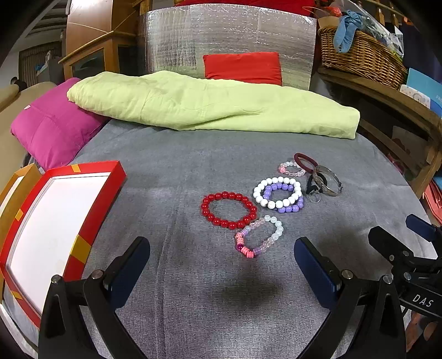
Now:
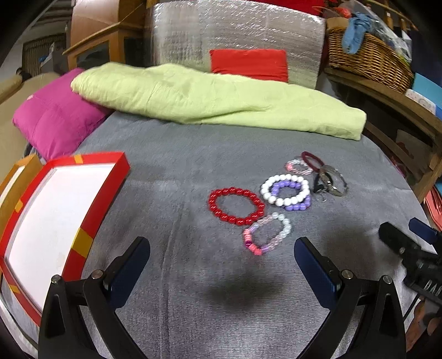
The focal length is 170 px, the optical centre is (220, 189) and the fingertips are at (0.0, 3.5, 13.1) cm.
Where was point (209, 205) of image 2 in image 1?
[202, 210]
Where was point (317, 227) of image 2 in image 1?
[310, 228]
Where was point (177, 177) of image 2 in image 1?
[171, 183]
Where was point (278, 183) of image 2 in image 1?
[270, 186]
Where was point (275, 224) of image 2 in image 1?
[267, 226]
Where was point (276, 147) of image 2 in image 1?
[269, 150]
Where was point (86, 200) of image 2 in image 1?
[83, 208]
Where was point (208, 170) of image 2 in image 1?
[201, 175]
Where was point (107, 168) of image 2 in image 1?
[104, 176]
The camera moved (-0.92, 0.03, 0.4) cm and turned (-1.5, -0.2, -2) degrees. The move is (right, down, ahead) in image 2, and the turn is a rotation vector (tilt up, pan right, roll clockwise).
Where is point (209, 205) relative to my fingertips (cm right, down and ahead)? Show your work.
In image 1: (202, 210)
Lens distortion: small
Corrected for the turn = (202, 210) rotated by (1.5, 0.2, 2) degrees = (202, 205)
Disparity in x = 202 - 209 = -7 px, too small to triangulate
Depth ≈ 20.6 cm
Right of the camera = (x - centre x) × depth / focal length = (209 - 220) × 20.6 / 170 = -1.3 cm
Down from the camera = (y - centre y) × depth / focal length = (205 - 189) × 20.6 / 170 = 1.9 cm
From the fingertips = (right, down, depth) - fingertips = (-1.3, 1.9, 20.6) - (0.0, 3.5, 13.1) = (-1.3, -1.6, 7.5) cm
Would closing now pinch that exact spot? no
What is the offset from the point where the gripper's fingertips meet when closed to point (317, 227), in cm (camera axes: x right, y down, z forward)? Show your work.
In image 1: (310, 228)
Lens distortion: too large to triangulate
Depth ≈ 18.0 cm
Right of the camera ≈ 11.9 cm
Down from the camera ≈ 4.6 cm
From the fingertips = (right, down, depth) - fingertips = (11.9, 4.6, 18.0) - (0.0, 3.5, 13.1) = (11.9, 1.1, 4.9) cm
Would closing now pinch that exact spot? no
